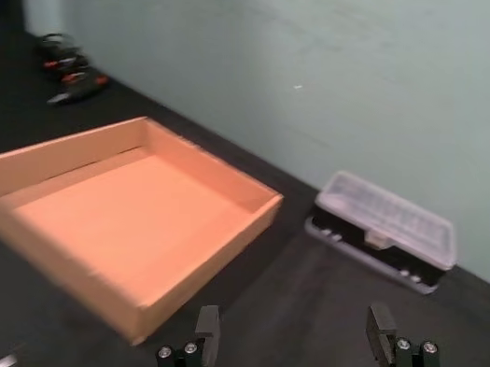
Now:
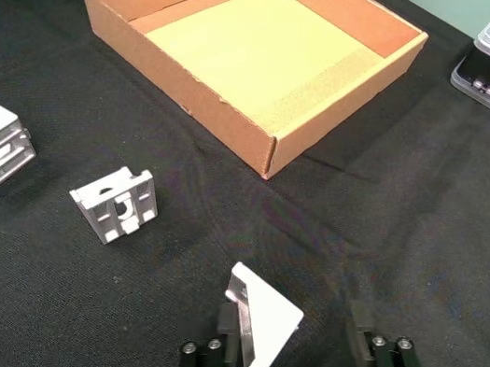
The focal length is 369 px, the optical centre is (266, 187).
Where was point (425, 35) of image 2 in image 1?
[280, 196]
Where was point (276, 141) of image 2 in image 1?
[143, 310]
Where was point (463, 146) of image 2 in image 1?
[320, 287]
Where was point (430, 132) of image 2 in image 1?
[291, 277]
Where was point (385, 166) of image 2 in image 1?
[252, 316]
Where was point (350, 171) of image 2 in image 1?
[220, 325]
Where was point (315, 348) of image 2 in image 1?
out of view
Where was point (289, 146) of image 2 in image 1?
[158, 310]
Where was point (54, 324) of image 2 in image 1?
out of view
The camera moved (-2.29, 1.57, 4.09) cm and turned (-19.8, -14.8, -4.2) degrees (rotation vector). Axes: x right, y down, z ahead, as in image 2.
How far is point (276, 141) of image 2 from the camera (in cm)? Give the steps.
Same point in image 1: (143, 310)
Lens distortion: small
Without the rotation = (143, 310) rotated by (19.8, 14.8, 4.2) degrees = (243, 170)
Shift in x = 243 - 276 = -33 px
Pixels from centre = 243 - 266 = -23 px
Depth = (focal length × move right - pixels from centre × move ahead) / shift = (369 × (-2.29) - (-23) × 4.09) / (-33) = (-845.01 - (-94.07)) / (-33) = -750.94 / (-33) = 22.8 cm
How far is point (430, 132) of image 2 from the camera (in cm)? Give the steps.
Same point in image 1: (291, 277)
Lens distortion: small
Without the rotation = (291, 277) rotated by (19.8, 14.8, 4.2) degrees = (387, 154)
Shift in x = 387 - 430 = -43 px
Pixels from centre = 387 - 266 = 121 px
Depth = (focal length × move right - pixels from centre × move ahead) / shift = (369 × (-2.29) - 121 × 4.09) / (-43) = (-845.01 - 494.89) / (-43) = -1339.9 / (-43) = 31.2 cm
